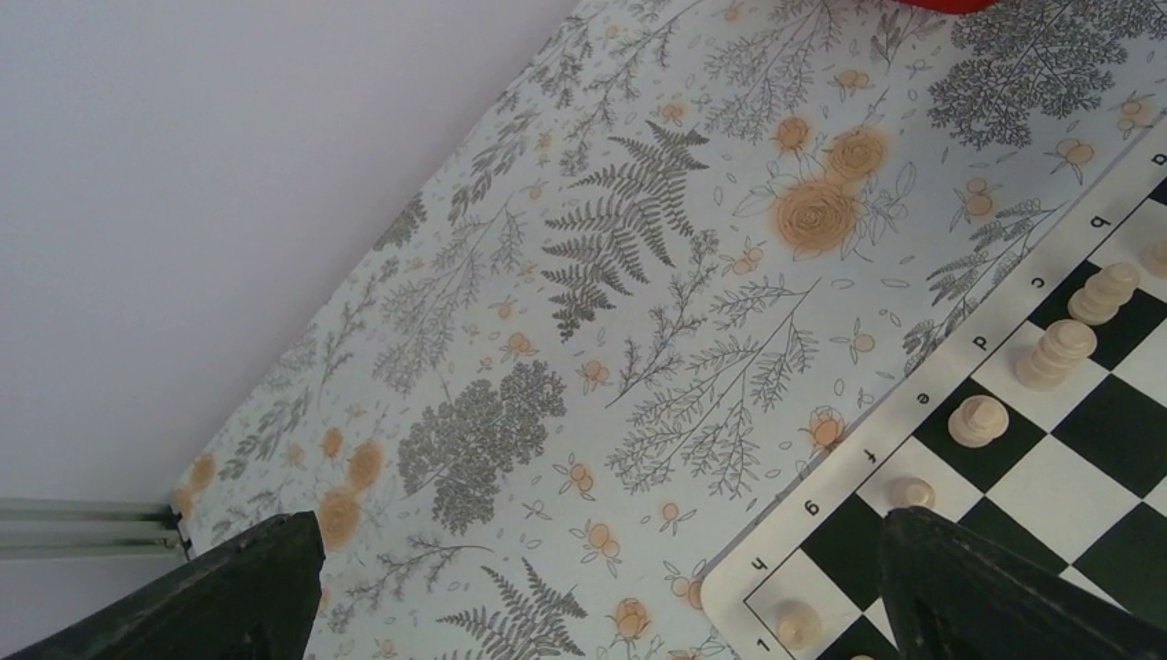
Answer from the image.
<question>is the pale pawn near <1067, 343> over 4 cm wide</question>
<answer>No.</answer>
<question>Compute the norm of the vector from the pale pawn near <1067, 343> to the board near <1056, 491>. I need it in cm.</question>
<answer>Approximately 7.0 cm.</answer>
